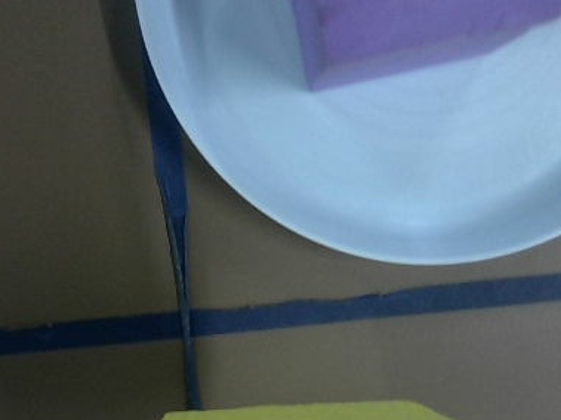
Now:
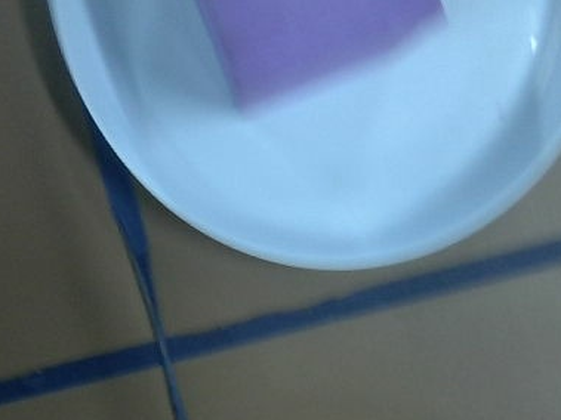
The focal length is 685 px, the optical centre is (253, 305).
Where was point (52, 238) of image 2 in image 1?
[86, 187]
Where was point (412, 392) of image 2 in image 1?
[443, 406]
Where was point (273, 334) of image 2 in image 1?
[304, 323]
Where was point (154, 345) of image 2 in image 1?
[177, 315]
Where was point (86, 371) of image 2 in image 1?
[101, 333]
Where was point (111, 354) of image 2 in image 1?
[131, 318]
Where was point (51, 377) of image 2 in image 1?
[63, 334]
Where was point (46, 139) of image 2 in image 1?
[95, 79]
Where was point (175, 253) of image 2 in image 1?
[214, 221]
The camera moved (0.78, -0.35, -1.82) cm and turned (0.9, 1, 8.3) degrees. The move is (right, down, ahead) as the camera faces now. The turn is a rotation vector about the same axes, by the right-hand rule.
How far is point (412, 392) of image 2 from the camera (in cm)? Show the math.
Same point in image 1: (443, 406)
Lens distortion: small
With the camera's turn undone = (443, 406) rotated by (-0.9, -1, -8.3) degrees = (444, 389)
Shift in x = 444 − 412 = 32 px
Pixels from centre = 444 − 253 = 191 px
Depth = (focal length × move right − pixels from centre × move ahead) / shift = (685 × 0.78 − 191 × (-1.82)) / 32 = (534.3 − (-347.62)) / 32 = 881.92 / 32 = 27.6 cm
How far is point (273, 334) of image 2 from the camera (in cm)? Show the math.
Same point in image 1: (304, 323)
Lens distortion: small
With the camera's turn undone = (304, 323) rotated by (-0.9, -1, -8.3) degrees = (295, 327)
Shift in x = 295 − 273 = 22 px
Pixels from centre = 295 − 253 = 42 px
Depth = (focal length × move right − pixels from centre × move ahead) / shift = (685 × 0.78 − 42 × (-1.82)) / 22 = (534.3 − (-76.44)) / 22 = 610.74 / 22 = 27.8 cm
